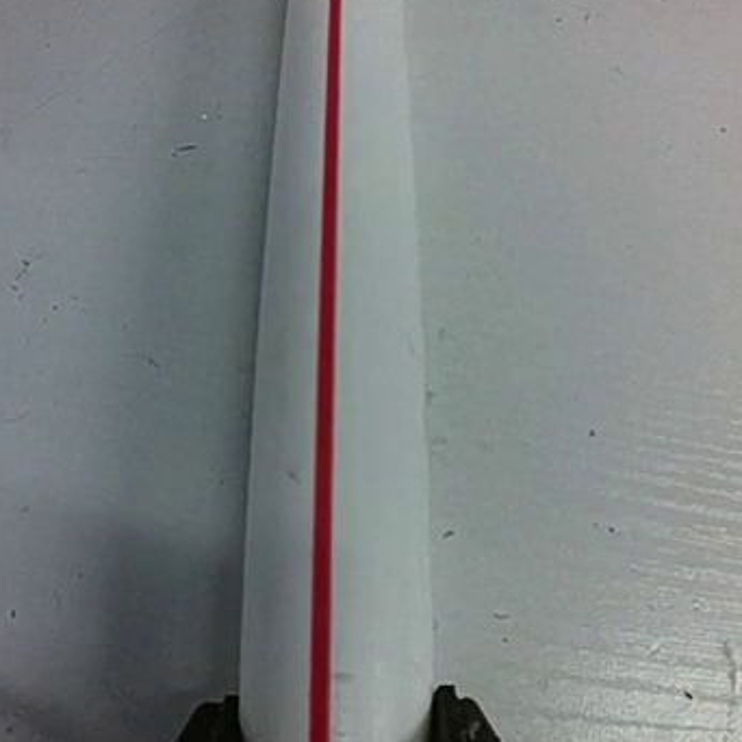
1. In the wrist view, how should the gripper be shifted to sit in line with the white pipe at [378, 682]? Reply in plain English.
In its own frame, the gripper should go toward the white pipe at [378, 682] by 0.4 centimetres to the right and 1.1 centimetres up.
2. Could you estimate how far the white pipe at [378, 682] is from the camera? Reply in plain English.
In camera coordinates, the white pipe at [378, 682] has a depth of 8.8 centimetres.
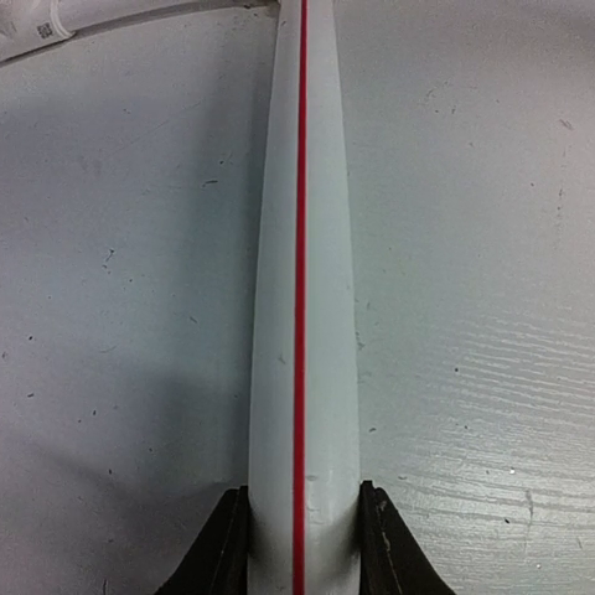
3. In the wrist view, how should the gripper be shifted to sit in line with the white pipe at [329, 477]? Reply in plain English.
In its own frame, the gripper should go toward the white pipe at [329, 477] by 0.4 centimetres to the right and 1.1 centimetres up.
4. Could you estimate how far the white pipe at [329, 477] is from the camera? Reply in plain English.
In camera coordinates, the white pipe at [329, 477] has a depth of 8.8 centimetres.
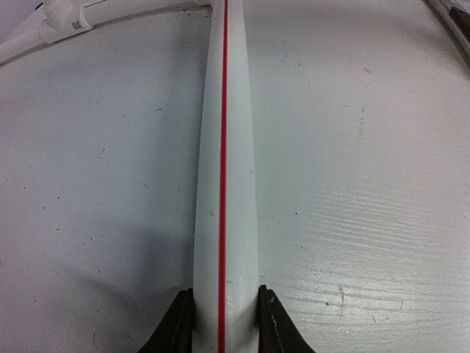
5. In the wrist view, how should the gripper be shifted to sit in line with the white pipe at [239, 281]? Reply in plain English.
In its own frame, the gripper should go toward the white pipe at [239, 281] by 0.4 centimetres to the right and 1.1 centimetres up.
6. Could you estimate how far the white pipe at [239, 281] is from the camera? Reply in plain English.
In camera coordinates, the white pipe at [239, 281] has a depth of 9.0 centimetres.
